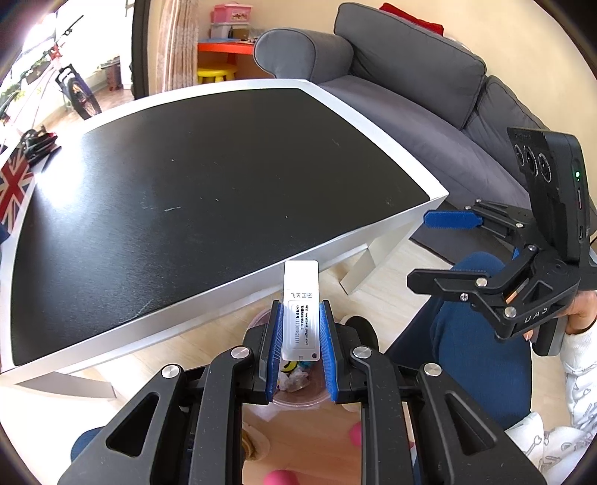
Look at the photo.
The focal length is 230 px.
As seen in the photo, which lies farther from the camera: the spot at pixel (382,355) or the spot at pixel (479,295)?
spot at pixel (479,295)

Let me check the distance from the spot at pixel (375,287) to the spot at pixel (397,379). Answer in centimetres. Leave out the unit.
71.7

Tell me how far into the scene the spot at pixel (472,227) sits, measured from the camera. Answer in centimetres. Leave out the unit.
17.2

